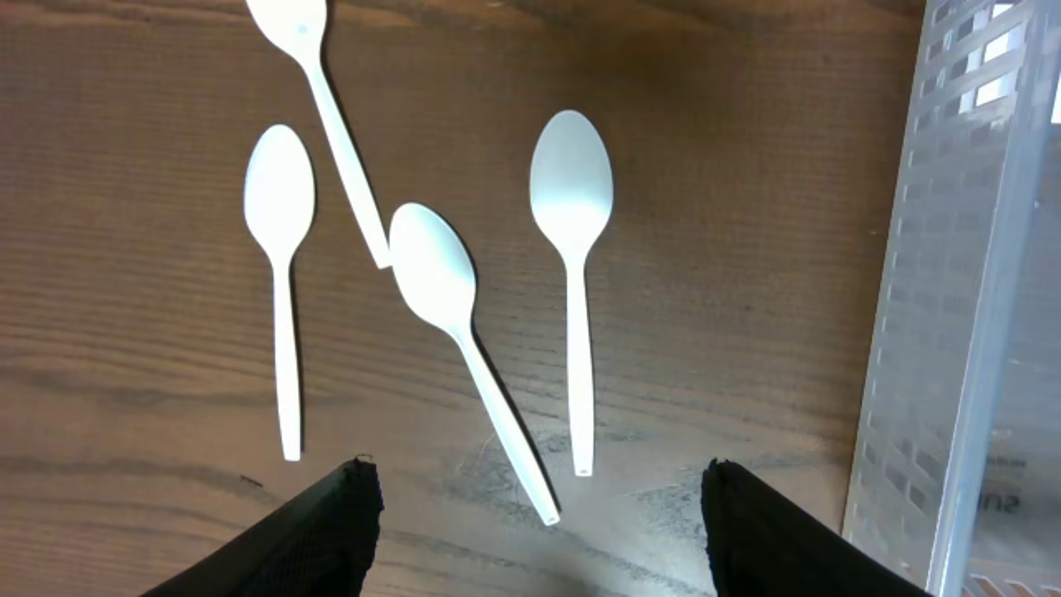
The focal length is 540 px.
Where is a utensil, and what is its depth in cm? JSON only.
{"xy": [433, 262], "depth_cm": 25.7}
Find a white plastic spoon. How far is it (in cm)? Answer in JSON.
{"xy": [277, 188], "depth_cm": 26.4}
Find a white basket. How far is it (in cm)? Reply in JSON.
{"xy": [955, 523], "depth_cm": 15.4}
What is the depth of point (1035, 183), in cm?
14.5
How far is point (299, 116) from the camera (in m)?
0.26
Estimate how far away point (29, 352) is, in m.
0.30
